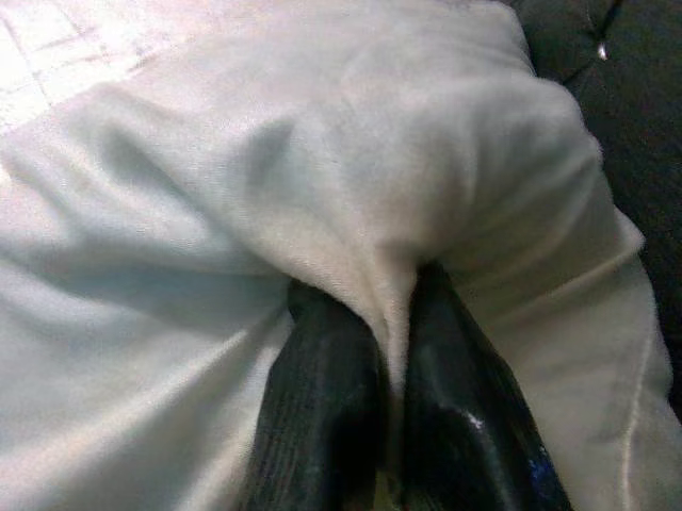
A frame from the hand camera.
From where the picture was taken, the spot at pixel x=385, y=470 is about 2.6in away.
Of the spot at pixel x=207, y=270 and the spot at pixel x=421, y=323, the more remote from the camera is the spot at pixel x=207, y=270.
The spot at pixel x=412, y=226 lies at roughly 2.9in from the camera.
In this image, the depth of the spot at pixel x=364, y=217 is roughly 3.0in.
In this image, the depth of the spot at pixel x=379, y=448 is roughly 2.5in.
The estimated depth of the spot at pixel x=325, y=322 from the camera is 2.6in.
